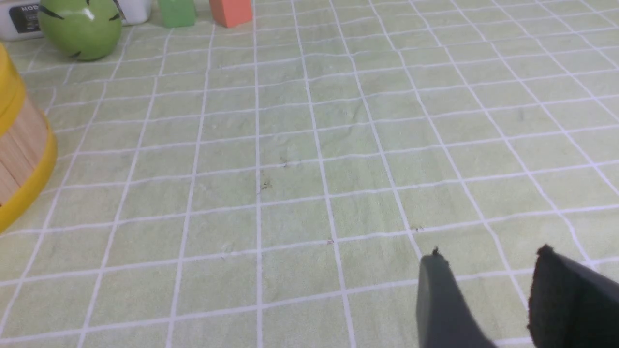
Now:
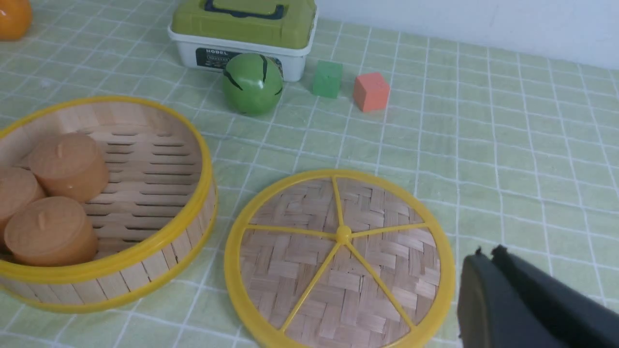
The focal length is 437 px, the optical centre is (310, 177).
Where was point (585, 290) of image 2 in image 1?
[520, 102]
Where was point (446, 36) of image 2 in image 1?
out of view
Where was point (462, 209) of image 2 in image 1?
[361, 74]
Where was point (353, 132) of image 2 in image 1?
[221, 45]
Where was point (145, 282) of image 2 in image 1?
out of view
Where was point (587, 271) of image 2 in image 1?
[514, 88]
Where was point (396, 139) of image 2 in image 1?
[272, 39]
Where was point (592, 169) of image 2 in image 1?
[484, 12]
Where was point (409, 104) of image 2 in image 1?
[278, 11]
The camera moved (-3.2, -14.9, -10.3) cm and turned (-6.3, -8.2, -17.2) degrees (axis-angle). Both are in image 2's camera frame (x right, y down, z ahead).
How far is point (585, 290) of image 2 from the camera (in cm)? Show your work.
Match in image 1: (520, 102)
Lens distortion: small
With the camera's turn undone = (520, 102) rotated by (6.3, 8.2, 17.2) degrees = (630, 126)
Disparity in y = 126 - 290 = -164 px
Pixels from centre = 126 - 177 = -51 px
Depth = (focal length * move down - pixels from centre * move ahead) / disparity = (437 * (-14.9) - (-51) * (-10.3)) / (-164) = (-6511.3 - 525.3) / (-164) = -7036.6 / (-164) = 42.9 cm
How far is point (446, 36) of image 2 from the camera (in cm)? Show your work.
Match in image 1: out of view, so can't triangulate
Estimated depth ≈ 73.2 cm
